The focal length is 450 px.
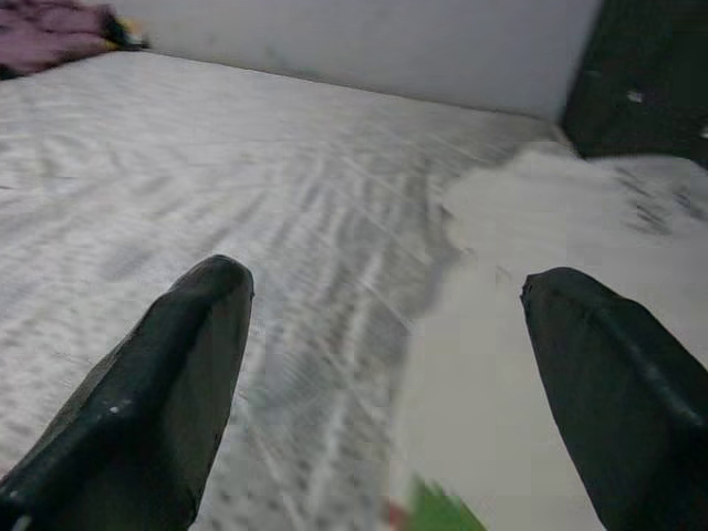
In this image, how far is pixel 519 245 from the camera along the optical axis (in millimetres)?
365

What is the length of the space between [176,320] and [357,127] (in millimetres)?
1005

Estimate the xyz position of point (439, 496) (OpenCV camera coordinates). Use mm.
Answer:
(42, 117, 225)

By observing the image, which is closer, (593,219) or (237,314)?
(237,314)

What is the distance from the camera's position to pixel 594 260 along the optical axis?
0.32 meters

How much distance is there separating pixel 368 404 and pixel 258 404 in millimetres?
95

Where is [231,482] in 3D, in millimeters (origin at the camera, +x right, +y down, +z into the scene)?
(-87, 156, 319)

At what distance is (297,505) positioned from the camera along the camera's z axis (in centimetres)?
31.4

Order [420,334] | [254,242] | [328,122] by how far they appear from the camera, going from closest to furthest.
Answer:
1. [420,334]
2. [254,242]
3. [328,122]

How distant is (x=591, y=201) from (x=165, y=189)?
56.5 centimetres

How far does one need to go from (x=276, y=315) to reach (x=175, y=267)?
0.462 ft

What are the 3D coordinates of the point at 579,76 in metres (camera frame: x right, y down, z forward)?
(0.563, -0.466, 1.138)

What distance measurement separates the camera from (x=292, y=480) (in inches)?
12.90

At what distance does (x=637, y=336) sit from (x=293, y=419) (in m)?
0.34

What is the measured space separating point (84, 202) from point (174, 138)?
27.7 cm

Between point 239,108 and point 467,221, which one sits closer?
point 467,221

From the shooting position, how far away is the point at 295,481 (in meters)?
0.33

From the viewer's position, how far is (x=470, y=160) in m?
0.93

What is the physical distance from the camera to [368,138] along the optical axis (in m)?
0.97

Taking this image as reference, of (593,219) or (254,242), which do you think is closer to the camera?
(593,219)

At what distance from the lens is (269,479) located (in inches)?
12.82

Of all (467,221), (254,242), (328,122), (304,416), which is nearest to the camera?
(304,416)

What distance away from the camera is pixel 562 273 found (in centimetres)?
9.4
